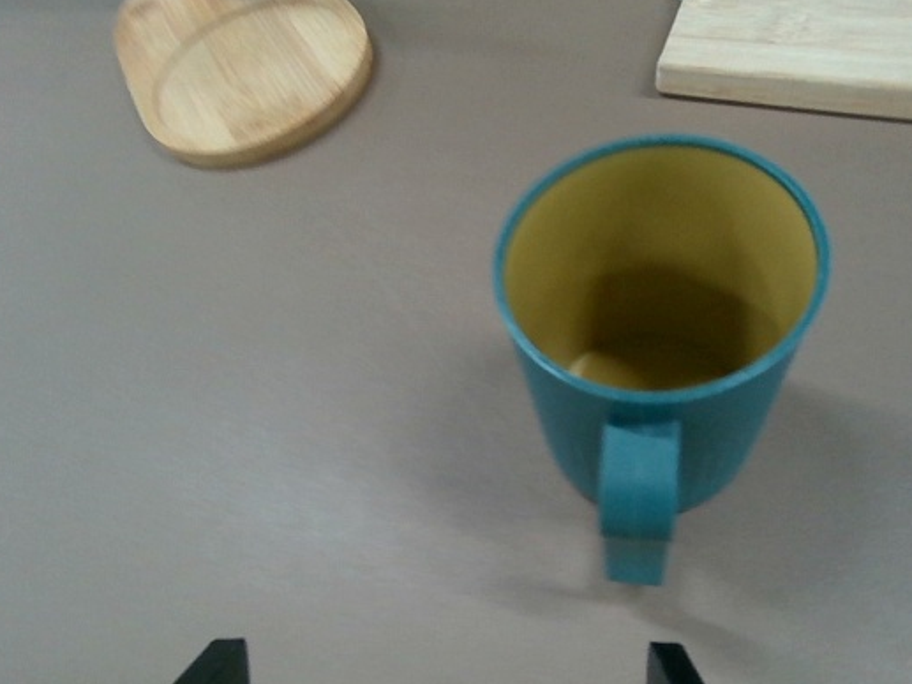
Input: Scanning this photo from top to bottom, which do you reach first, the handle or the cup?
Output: The cup.
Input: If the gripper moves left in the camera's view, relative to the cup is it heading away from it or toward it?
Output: Away from it.
